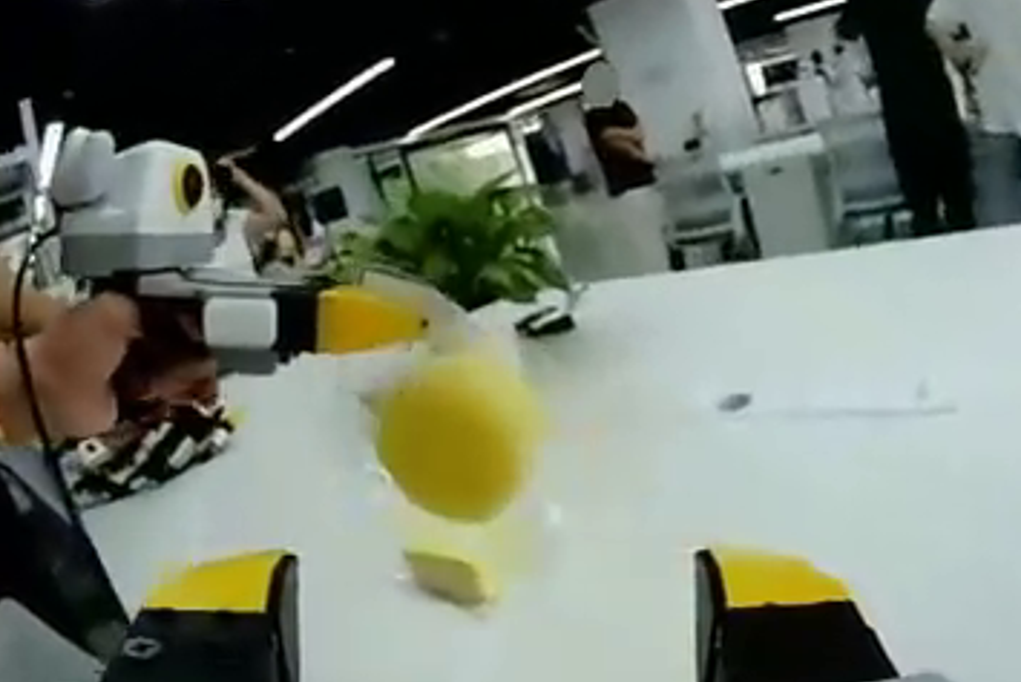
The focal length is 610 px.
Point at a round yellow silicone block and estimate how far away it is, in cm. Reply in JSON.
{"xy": [455, 430], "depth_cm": 26.3}
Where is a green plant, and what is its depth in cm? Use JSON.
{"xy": [475, 246], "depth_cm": 90.9}
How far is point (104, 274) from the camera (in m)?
0.24
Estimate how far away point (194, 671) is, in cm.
6.6
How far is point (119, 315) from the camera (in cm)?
23.9
